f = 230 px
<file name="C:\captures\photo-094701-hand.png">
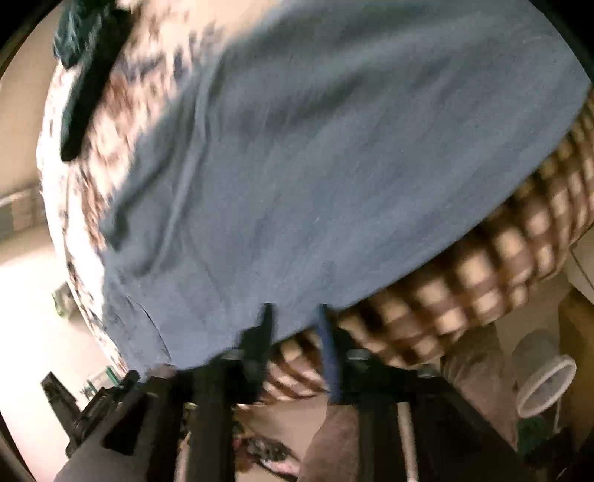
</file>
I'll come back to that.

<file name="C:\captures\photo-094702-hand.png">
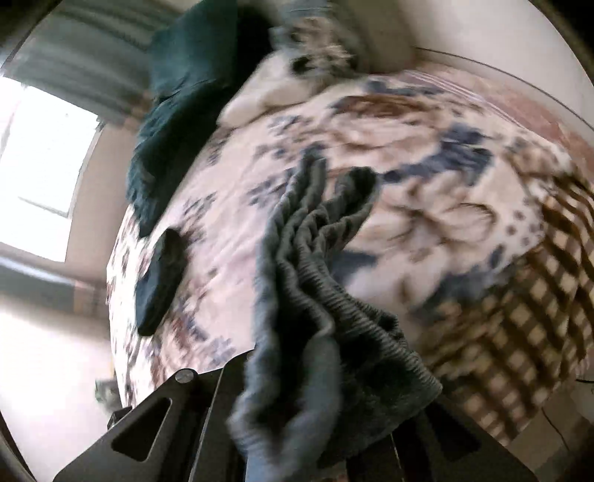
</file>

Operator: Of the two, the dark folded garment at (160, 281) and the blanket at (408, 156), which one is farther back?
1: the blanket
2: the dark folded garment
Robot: 2
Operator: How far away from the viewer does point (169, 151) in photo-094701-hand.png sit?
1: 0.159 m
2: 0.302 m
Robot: 1
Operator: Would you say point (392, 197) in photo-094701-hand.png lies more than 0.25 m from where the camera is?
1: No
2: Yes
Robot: 1
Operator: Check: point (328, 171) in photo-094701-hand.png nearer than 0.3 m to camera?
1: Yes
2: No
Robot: 1
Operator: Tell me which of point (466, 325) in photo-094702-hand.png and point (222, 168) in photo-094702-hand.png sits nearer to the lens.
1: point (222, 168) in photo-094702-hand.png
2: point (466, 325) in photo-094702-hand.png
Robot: 2
